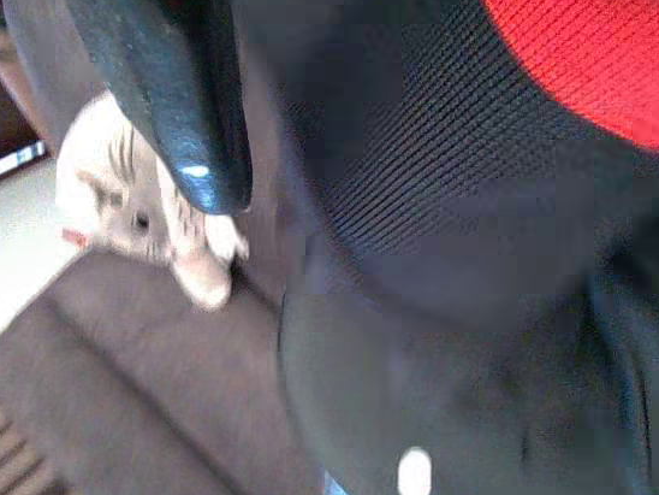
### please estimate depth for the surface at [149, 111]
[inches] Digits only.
2.5

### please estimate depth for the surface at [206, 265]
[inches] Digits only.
30.0

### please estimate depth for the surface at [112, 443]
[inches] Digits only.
29.2

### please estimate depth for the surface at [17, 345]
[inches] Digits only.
31.3

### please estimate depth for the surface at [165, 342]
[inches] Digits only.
30.7

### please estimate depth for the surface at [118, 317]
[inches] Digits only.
31.4

